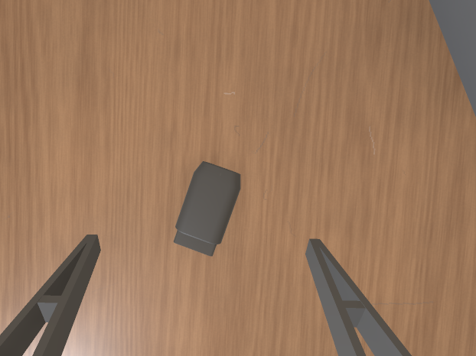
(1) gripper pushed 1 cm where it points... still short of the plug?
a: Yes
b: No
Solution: a
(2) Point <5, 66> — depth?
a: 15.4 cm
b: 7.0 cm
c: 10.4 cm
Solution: a
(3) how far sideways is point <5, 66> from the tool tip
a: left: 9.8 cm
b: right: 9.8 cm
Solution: a
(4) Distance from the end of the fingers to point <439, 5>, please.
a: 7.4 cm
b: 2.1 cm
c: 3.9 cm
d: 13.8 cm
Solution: d
